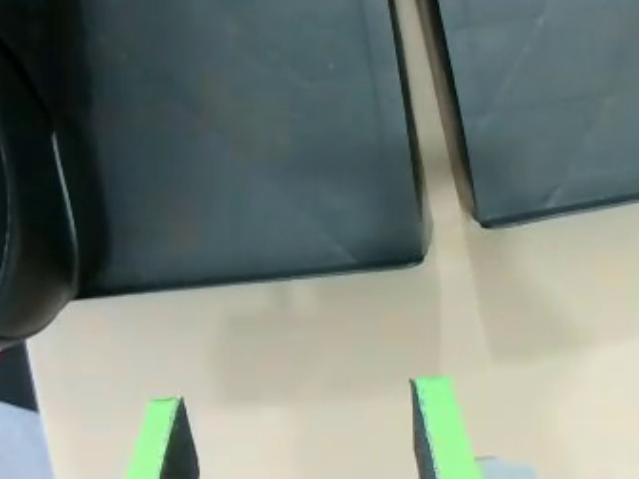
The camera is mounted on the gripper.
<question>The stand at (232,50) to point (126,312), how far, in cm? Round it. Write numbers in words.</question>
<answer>sixteen centimetres</answer>
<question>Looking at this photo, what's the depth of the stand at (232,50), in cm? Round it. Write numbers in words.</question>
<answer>twenty-five centimetres</answer>
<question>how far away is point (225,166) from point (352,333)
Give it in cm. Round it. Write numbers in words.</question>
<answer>eleven centimetres</answer>
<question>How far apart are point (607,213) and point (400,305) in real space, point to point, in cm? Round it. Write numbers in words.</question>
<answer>eleven centimetres</answer>
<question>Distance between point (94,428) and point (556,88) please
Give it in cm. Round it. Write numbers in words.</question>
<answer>twenty-nine centimetres</answer>
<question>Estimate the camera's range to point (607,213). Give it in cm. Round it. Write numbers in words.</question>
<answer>thirty-one centimetres</answer>
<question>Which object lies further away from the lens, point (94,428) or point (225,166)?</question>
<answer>point (94,428)</answer>
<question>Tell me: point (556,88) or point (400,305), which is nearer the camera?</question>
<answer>point (556,88)</answer>
